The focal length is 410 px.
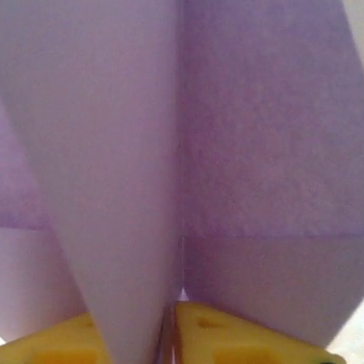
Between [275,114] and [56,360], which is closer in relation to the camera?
[56,360]

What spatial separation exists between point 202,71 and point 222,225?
36mm

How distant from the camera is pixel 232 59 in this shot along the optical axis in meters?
0.088

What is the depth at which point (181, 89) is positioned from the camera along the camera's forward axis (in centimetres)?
8.9

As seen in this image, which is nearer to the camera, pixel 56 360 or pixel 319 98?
pixel 56 360

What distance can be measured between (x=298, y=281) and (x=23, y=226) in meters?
0.068

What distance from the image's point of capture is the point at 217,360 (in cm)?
7.0

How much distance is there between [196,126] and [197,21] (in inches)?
0.87

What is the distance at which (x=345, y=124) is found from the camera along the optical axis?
95 mm

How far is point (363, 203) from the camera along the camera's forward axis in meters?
0.101

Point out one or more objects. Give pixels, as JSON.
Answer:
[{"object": "paper plane", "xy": [132, 121]}]

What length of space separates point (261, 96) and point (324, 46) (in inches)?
0.66

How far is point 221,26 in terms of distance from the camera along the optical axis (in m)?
0.086

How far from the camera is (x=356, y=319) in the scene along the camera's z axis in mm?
115

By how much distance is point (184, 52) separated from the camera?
0.283 feet

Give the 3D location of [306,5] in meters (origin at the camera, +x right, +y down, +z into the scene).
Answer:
(0.026, -0.037, 0.086)

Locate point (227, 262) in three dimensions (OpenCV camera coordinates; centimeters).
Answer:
(1.1, 2.0, 10.2)
